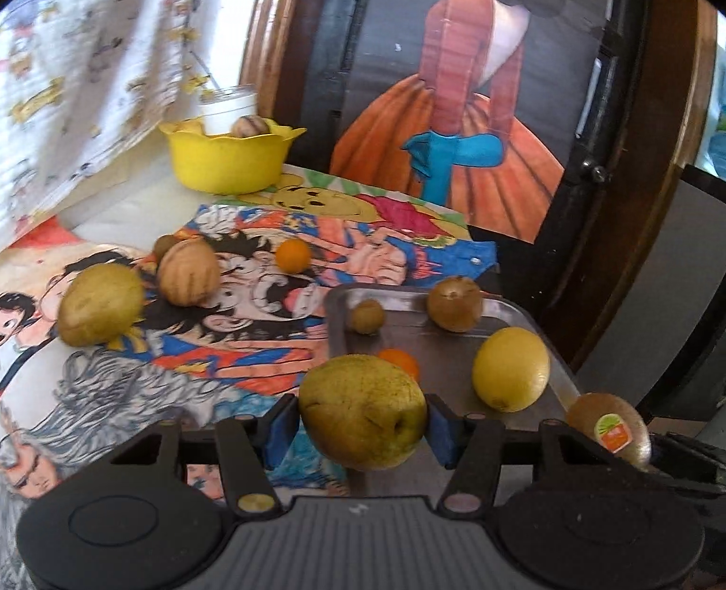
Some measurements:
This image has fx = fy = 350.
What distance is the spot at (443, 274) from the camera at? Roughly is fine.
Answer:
Approximately 37 centimetres.
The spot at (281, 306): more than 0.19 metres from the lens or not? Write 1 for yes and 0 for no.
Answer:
1
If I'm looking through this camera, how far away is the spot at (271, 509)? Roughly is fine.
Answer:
Approximately 5 centimetres.
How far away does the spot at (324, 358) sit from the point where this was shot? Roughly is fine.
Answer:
Approximately 24 centimetres.
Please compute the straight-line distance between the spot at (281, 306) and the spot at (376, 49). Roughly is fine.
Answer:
Approximately 70 centimetres.
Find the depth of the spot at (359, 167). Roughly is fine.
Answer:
Approximately 83 centimetres.
